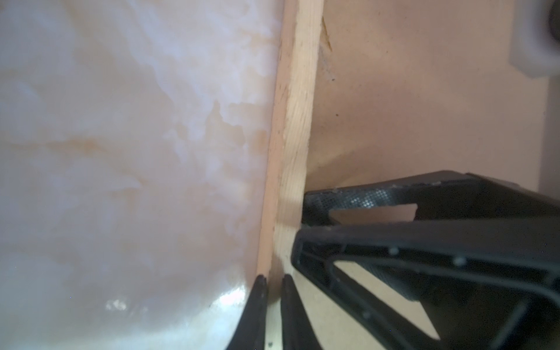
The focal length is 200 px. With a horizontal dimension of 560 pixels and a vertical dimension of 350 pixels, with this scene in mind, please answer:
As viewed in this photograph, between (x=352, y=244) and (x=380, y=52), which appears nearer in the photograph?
(x=352, y=244)

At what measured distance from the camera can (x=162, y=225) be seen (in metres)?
0.094

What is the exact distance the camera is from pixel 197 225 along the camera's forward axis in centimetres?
10.0

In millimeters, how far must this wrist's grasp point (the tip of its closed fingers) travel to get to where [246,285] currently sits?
23

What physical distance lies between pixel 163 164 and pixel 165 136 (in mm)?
12

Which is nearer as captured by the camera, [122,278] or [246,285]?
[122,278]

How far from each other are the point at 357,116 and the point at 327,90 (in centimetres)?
2.7

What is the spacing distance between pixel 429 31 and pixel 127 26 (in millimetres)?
200

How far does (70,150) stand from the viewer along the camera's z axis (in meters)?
0.081

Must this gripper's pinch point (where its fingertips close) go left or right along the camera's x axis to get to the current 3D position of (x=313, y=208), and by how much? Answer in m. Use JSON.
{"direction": "right", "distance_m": 0.022}

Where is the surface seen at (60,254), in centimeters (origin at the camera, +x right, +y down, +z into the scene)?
(-8.9, 3.1, 8.2)

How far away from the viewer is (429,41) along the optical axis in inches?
5.96

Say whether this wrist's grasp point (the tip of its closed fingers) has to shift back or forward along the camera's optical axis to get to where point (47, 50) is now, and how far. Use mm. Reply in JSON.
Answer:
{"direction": "back", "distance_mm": 17}

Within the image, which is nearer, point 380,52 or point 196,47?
point 196,47

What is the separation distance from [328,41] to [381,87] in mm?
48

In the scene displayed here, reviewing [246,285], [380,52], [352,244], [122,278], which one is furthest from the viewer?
[380,52]

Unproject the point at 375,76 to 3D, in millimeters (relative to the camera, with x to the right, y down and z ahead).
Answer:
(70, -62, 132)

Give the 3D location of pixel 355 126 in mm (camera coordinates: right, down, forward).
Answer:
(55, -30, 129)

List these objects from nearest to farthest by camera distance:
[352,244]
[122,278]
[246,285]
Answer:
[352,244], [122,278], [246,285]

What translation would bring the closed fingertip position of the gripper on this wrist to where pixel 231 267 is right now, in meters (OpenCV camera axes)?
(-0.021, -0.004, 0.013)

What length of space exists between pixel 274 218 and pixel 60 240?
0.090m

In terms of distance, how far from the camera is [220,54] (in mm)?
99

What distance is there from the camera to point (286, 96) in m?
0.092

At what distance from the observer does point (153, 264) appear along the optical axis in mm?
94

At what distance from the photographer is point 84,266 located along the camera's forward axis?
85 millimetres

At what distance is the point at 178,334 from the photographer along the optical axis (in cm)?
9.9
